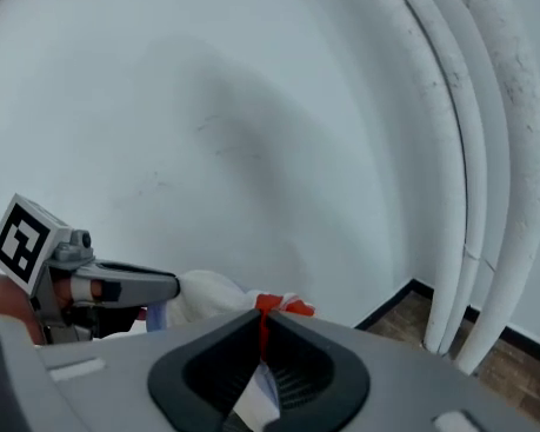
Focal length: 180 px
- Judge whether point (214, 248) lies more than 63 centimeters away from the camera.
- no
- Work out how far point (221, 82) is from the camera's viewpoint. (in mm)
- about 405 millimeters
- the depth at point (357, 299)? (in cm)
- about 66.1 centimeters
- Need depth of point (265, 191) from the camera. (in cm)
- about 48.5 centimeters
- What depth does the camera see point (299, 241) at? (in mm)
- about 538 millimeters
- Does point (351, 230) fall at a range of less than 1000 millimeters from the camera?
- yes
